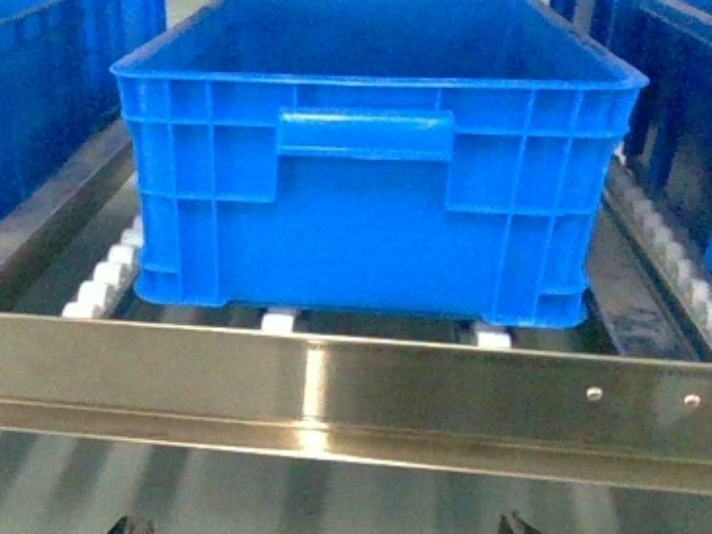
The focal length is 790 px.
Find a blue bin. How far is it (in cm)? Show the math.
Location: (348, 152)
Opposite edges: (133, 136), (606, 166)
Apparent size = √((606 − 133)² + (166 − 136)²) = 474 px
Physical size ≈ 29.1 cm
Distance from the camera = focal length × physical size ÷ apparent size = 790 × 29.1 ÷ 474 = 48.5 cm
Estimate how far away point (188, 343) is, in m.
0.518
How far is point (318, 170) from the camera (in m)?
0.494
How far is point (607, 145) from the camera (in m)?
0.464
